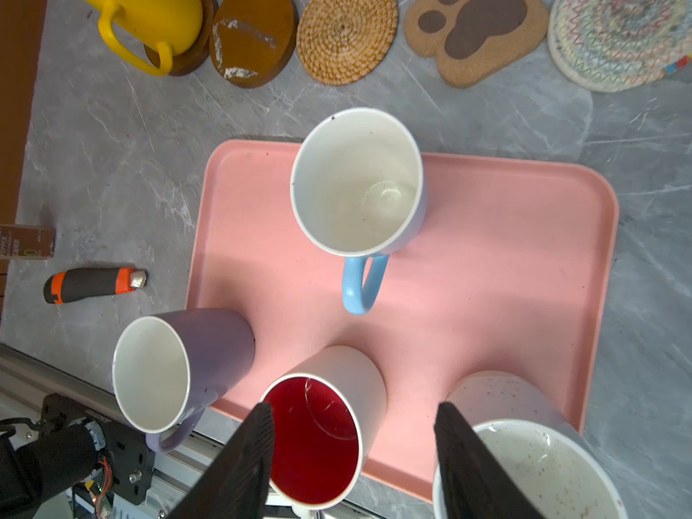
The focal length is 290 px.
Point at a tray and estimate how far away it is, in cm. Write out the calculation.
Pixel: (491, 298)
Edge pixels: (239, 312), (597, 340)
Apparent size = sqrt((597 - 239)**2 + (340 - 312)**2) = 359 px
Actual size ~ 31.8 cm
Distance = focal length * actual size / apparent size = 290 * 31.8 / 359 = 25.7 cm
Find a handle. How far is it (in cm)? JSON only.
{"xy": [358, 293], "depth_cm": 18.0}
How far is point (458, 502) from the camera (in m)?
0.08
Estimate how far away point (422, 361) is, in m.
0.26
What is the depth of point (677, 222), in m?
0.21
